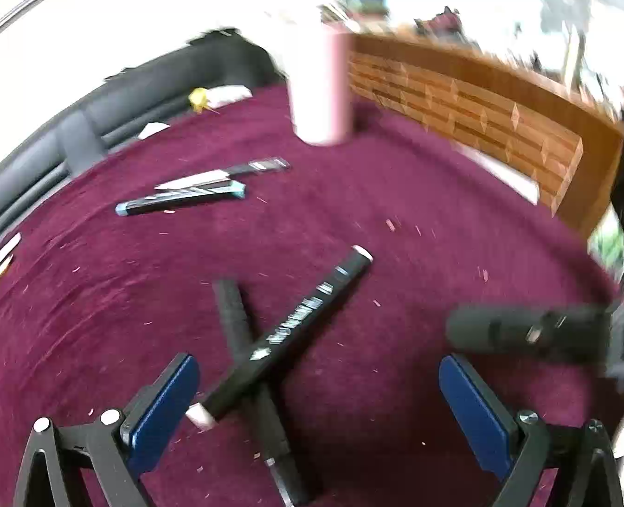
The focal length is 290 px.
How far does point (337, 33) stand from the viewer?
225mm

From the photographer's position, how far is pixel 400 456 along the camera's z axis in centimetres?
11.1

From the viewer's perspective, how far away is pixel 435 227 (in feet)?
0.698

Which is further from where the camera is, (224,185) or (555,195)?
(555,195)

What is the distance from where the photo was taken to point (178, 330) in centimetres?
17.0

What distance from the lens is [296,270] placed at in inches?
7.67

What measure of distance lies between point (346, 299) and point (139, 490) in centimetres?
15.4

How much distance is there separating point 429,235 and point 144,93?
49.81 inches

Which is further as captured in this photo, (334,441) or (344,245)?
(344,245)

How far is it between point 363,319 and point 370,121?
29.5 cm

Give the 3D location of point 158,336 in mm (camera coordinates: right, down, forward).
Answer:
(-104, 54, 167)

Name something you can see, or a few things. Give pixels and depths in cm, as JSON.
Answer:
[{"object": "maroon tabletop", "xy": [408, 202], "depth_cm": 23.4}, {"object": "pink bottle", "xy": [320, 91], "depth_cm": 27.1}]

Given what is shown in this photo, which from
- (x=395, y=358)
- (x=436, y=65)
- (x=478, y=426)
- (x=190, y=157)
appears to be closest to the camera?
(x=478, y=426)

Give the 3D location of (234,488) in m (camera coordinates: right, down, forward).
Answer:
(-0.040, 0.117, 0.104)

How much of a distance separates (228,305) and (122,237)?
0.543 ft

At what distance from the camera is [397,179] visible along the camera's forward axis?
25.8cm

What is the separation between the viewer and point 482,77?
588 millimetres

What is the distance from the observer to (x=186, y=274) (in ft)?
0.658
